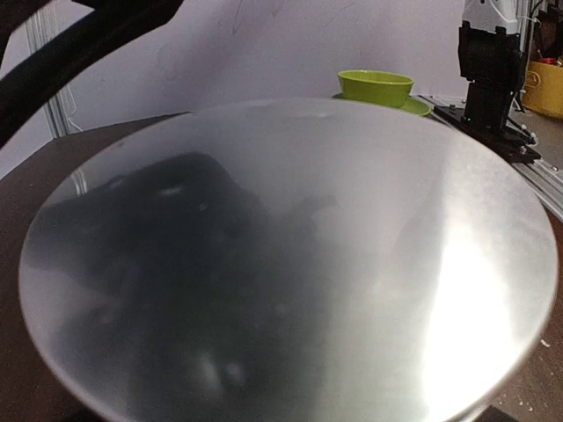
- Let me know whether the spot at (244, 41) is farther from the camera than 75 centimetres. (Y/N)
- N
